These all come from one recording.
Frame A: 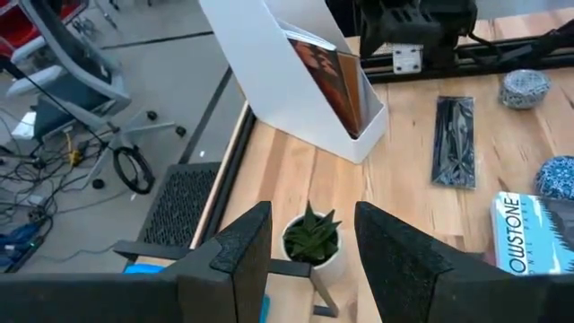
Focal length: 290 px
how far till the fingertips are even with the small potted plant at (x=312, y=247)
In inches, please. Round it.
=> about 7 inches
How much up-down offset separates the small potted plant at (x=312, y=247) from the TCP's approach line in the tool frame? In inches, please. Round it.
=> 6 inches down
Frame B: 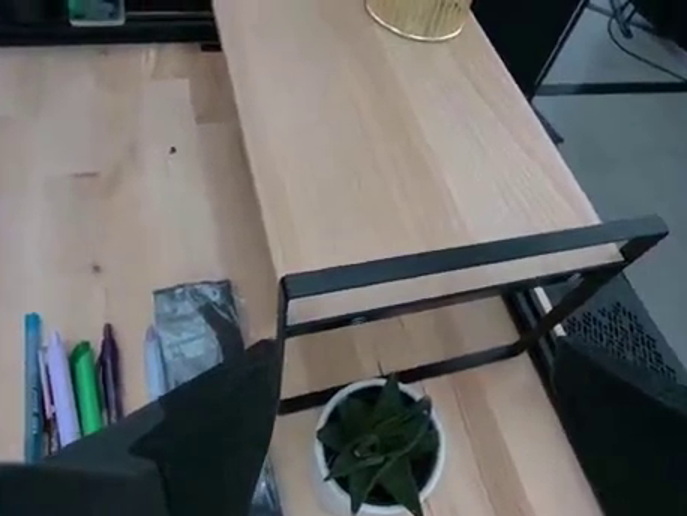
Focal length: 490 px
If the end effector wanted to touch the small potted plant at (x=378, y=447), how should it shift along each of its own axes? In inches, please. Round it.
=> 0 inches to the left, 5 inches down, 5 inches forward
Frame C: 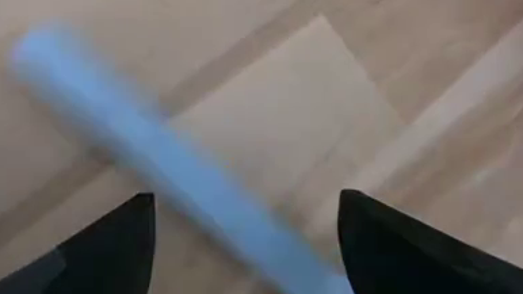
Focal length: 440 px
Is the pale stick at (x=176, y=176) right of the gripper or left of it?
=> left
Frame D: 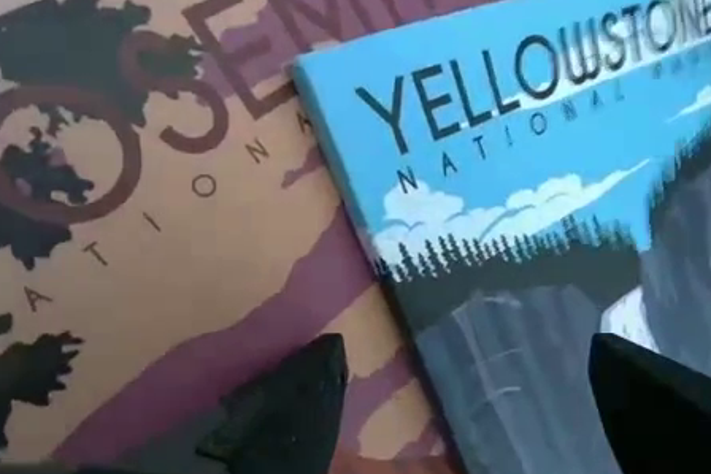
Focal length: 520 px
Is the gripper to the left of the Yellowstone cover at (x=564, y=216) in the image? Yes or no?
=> yes
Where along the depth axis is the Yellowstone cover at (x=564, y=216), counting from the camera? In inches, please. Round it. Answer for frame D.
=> about 5 inches
